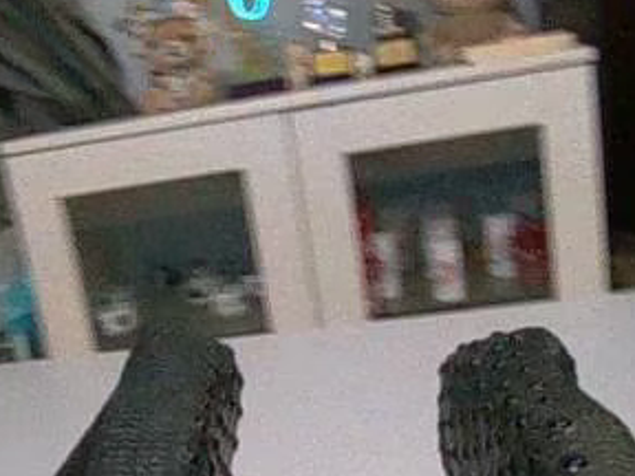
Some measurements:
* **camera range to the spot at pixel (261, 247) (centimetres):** 113.4
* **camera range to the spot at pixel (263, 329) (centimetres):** 119.1
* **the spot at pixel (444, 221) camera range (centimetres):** 117.6
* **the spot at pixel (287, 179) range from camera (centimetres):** 111.6
